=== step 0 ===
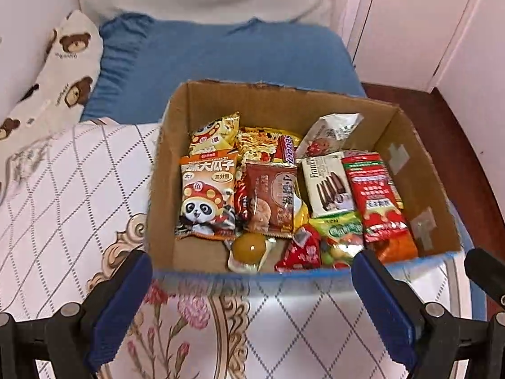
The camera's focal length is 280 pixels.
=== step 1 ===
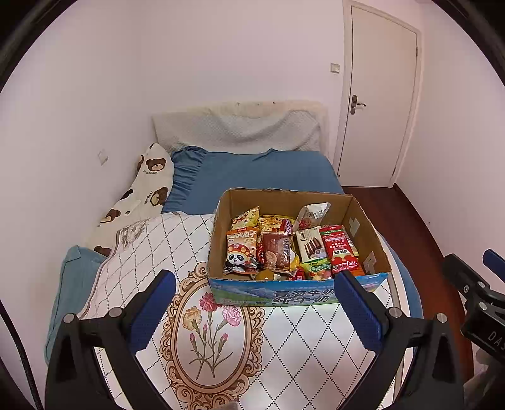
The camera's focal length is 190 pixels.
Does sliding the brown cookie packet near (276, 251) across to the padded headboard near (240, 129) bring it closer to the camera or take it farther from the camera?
farther
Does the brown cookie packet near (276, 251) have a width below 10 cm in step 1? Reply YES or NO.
YES
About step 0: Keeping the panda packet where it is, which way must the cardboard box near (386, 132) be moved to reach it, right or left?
left
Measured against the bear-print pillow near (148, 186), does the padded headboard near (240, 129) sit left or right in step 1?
right
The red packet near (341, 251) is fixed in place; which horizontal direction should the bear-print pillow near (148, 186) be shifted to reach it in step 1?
right
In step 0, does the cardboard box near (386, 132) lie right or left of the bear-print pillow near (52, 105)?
right
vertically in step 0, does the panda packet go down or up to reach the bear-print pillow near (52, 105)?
up
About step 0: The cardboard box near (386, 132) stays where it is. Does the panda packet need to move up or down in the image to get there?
up
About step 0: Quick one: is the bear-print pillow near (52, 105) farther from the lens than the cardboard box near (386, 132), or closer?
farther
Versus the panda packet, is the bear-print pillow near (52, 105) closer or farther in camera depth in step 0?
farther
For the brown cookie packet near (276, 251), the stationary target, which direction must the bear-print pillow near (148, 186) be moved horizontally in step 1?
right
